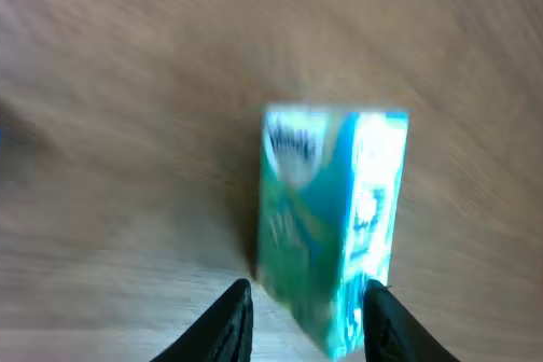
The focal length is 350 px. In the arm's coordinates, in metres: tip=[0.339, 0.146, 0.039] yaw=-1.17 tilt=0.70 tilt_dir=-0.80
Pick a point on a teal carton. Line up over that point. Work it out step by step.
Teal carton: pixel (333, 222)
Going straight down, the gripper lands at: (307, 295)
Error right in the picture ≈ 0.006 m
Error up in the picture ≈ 0.021 m
Picture right, in the arm's axes = (cos(yaw), sin(yaw)) = (cos(-1.17), sin(-1.17)) = (0.390, -0.921)
Picture up, in the arm's axes = (-sin(yaw), cos(yaw)) = (0.921, 0.390)
Move = error right × picture right + error up × picture up = 0.006 × (0.390, -0.921) + 0.021 × (0.921, 0.390) = (0.022, 0.003) m
Goal = tip + move = (0.339, 0.146) + (0.022, 0.003) = (0.361, 0.149) m
Length of the move = √(0.022² + 0.003²) = 0.022 m
Lined up to begin with (within 0.02 m)? 0.022 ≥ 0.02, so no
